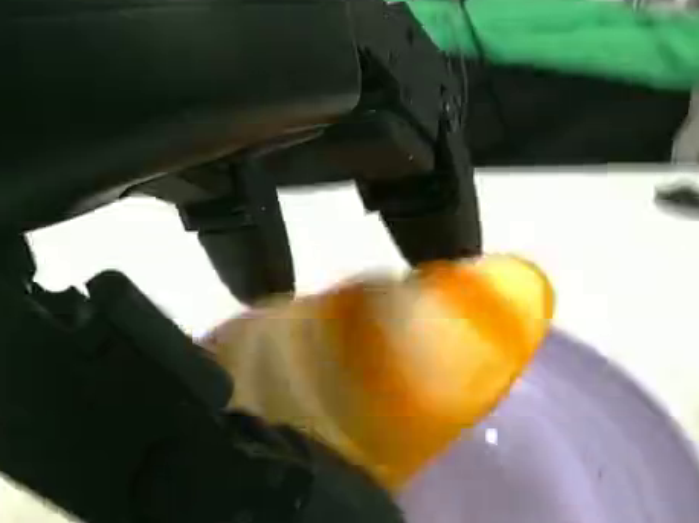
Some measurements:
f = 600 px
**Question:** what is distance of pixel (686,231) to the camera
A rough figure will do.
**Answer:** ~431 millimeters.

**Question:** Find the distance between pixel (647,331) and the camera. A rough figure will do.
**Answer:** ~316 millimeters.

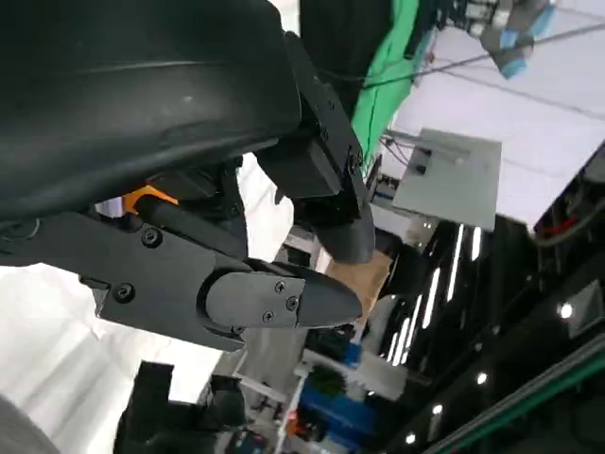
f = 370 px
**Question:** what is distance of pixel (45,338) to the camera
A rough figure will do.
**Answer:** ~272 millimeters.

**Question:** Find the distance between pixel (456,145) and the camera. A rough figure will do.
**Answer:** ~1460 millimeters.

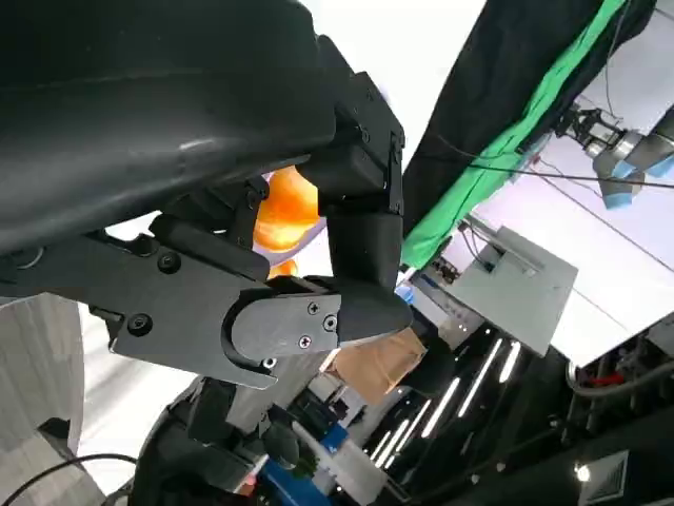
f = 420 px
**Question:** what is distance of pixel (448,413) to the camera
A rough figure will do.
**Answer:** ~5827 millimeters.

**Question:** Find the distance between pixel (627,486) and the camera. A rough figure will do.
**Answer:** ~2695 millimeters.

